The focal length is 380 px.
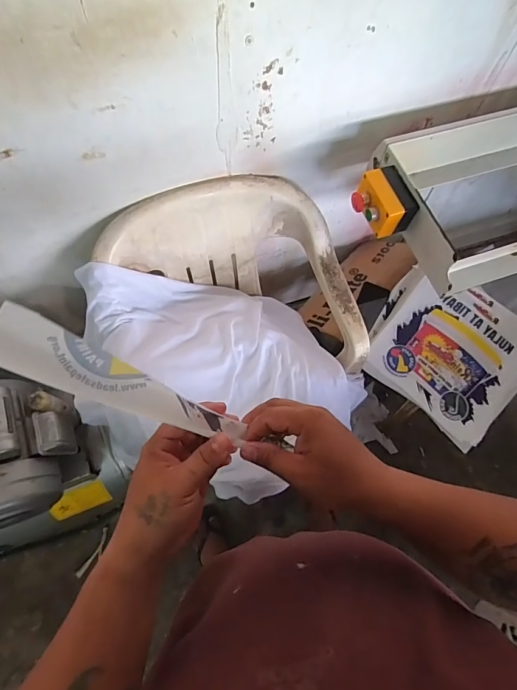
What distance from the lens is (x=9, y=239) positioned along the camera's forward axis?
75.2cm

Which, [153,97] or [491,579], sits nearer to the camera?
[491,579]

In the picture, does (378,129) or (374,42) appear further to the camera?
(378,129)

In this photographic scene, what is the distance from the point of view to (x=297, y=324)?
1026 millimetres

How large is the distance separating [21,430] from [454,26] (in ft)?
3.538

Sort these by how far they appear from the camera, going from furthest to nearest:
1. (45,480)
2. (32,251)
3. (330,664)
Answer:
(32,251), (45,480), (330,664)

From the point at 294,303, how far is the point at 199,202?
64.4cm

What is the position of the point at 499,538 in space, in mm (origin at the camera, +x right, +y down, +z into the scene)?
(188, 152, 296)

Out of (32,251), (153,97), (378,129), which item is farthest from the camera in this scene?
(378,129)

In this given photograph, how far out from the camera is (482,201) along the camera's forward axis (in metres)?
1.211

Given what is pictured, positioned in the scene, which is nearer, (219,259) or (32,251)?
(32,251)

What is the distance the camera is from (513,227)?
1.439 meters

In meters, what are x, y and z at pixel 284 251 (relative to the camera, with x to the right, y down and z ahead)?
(0.079, -0.278, 1.122)

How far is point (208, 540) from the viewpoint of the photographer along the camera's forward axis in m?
1.128

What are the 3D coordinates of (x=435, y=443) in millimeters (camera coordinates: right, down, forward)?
(601, 336, 1285)

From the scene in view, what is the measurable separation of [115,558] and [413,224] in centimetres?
71.4

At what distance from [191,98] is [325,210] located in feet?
1.644

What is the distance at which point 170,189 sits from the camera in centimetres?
75.7

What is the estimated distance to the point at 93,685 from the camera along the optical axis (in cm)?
25.7

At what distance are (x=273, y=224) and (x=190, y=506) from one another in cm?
72.1

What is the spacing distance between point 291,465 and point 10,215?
72.1 centimetres

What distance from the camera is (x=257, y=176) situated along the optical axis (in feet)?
2.651

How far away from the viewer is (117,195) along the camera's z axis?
2.441 ft
